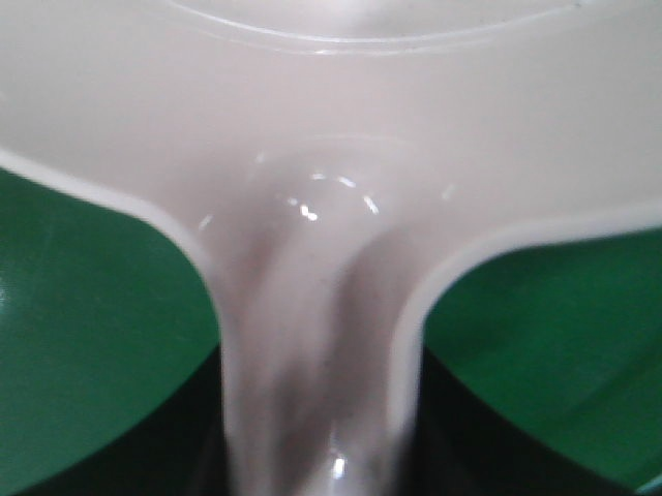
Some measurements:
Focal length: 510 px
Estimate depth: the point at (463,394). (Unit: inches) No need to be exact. 3 inches.
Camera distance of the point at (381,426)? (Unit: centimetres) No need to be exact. 9 centimetres.
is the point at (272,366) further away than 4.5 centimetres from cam Yep.
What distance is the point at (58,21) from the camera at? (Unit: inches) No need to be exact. 4 inches.
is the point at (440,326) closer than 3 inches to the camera Nope.
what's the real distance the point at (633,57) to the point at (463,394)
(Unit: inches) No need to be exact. 3 inches.
